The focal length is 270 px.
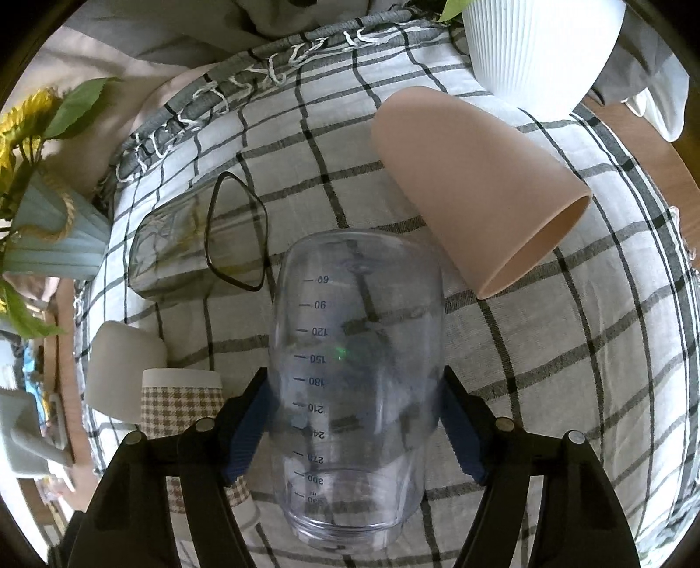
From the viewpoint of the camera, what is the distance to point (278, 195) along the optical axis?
18.0 centimetres

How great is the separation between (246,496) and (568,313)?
8.41 inches

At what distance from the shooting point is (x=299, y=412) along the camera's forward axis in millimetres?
83

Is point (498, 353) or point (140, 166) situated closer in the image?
point (498, 353)

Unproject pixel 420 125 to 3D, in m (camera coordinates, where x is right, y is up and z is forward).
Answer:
(0.031, 0.081, 0.102)

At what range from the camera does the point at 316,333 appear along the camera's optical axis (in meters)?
0.09

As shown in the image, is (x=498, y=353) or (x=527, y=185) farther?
(x=498, y=353)

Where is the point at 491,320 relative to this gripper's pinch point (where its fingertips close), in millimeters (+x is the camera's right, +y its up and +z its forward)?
(73, 25, 2)

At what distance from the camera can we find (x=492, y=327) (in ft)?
0.43

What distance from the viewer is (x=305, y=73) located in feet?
0.69

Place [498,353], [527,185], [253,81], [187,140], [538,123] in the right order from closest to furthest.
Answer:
[527,185]
[498,353]
[538,123]
[253,81]
[187,140]

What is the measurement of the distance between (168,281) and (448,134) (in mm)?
168

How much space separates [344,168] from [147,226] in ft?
0.48

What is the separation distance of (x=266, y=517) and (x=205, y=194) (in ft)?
0.69

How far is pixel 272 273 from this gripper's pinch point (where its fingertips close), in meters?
0.09

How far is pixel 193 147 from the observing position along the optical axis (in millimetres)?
229

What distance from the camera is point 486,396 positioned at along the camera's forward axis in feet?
0.40

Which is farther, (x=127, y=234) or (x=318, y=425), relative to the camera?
(x=127, y=234)

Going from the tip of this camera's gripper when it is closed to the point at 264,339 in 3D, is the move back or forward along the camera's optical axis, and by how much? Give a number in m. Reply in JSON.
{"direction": "forward", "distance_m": 0.029}

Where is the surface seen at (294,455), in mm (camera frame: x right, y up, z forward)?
(-21, -54, 81)

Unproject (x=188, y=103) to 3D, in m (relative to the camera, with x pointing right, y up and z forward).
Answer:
(-0.197, 0.235, 0.210)

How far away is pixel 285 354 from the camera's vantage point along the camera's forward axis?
9.0 cm

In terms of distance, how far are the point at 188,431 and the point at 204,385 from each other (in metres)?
0.07

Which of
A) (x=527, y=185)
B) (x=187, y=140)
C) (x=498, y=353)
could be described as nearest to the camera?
(x=527, y=185)

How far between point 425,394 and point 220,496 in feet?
0.23

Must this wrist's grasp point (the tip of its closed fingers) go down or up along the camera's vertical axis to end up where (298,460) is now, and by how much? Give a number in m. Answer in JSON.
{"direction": "down", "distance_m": 0.019}

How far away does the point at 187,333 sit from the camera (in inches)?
6.85
